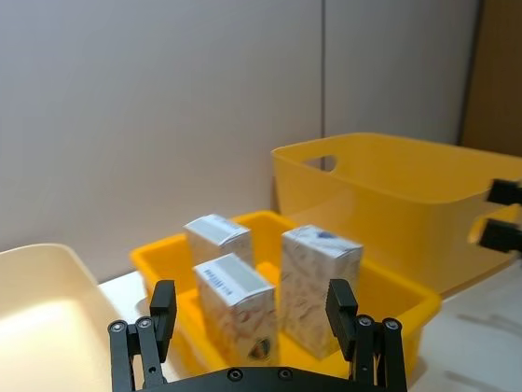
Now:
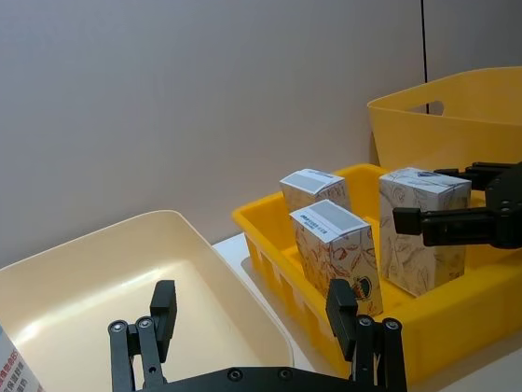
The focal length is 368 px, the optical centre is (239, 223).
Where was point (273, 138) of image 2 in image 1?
[179, 175]
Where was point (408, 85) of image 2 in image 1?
[308, 138]
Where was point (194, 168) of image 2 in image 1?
[91, 199]
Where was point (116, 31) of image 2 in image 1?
[11, 39]
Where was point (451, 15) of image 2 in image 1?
[346, 83]
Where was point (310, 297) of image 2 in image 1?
[211, 362]
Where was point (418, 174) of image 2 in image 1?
[318, 234]
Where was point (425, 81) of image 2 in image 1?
[322, 133]
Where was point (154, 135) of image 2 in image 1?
[46, 160]
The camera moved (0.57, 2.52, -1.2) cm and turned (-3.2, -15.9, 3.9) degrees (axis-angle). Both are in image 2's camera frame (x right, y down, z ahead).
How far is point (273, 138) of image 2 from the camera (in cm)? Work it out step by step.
In image 1: (179, 175)
Lens distortion: small
Corrected for the turn = (179, 175) rotated by (3.2, 15.9, -3.9) degrees = (278, 155)
Disparity in y = 155 - 138 = 17 px
Pixels from centre = 155 - 223 = -68 px
Depth = (focal length * move down - pixels from centre * move ahead) / disparity = (368 * 2.52 - (-68) * (-1.2)) / 17 = (927.36 - 81.6) / 17 = 845.76 / 17 = 49.8 cm
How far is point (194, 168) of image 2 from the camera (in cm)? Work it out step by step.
In image 1: (91, 199)
Lens distortion: small
Corrected for the turn = (91, 199) rotated by (3.2, 15.9, -3.9) degrees = (198, 187)
Disparity in y = 187 - 168 = 19 px
Pixels from centre = 187 - 223 = -36 px
Depth = (focal length * move down - pixels from centre * move ahead) / disparity = (368 * 2.52 - (-36) * (-1.2)) / 19 = (927.36 - 43.2) / 19 = 884.16 / 19 = 46.5 cm
